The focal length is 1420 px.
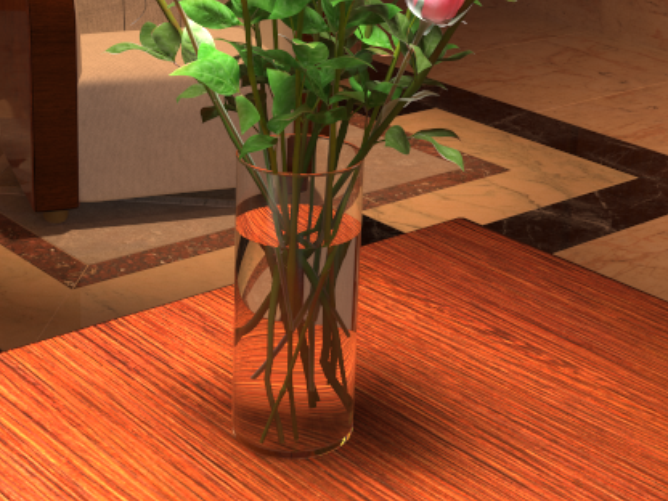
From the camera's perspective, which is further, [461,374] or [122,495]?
[461,374]

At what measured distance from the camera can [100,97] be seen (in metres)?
3.29

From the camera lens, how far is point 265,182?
128cm

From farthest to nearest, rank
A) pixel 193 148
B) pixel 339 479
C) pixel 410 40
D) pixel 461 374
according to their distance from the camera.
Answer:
pixel 193 148, pixel 461 374, pixel 339 479, pixel 410 40

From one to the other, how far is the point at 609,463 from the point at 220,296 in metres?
0.55

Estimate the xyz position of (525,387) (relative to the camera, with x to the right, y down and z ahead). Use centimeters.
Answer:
(20, 15, 153)

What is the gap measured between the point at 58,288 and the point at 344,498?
1835mm

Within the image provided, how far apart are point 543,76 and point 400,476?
3.60 m

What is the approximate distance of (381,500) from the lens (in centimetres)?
132

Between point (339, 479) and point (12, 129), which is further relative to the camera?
point (12, 129)

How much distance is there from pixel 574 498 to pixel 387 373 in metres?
0.29

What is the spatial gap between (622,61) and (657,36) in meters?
0.29

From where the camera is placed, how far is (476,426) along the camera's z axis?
145 centimetres

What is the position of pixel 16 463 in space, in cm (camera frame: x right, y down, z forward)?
(-29, 19, 137)

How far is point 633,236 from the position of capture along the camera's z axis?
343 cm

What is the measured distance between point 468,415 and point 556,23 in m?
4.32

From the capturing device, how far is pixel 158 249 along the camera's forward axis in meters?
3.27

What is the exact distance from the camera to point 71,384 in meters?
1.51

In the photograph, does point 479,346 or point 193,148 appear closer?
point 479,346

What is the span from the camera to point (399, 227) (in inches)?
136

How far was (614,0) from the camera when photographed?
17.6 feet

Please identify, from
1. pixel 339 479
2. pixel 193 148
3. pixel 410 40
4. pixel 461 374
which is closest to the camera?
pixel 410 40

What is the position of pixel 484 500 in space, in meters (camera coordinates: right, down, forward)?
(0.14, 0.23, 1.33)
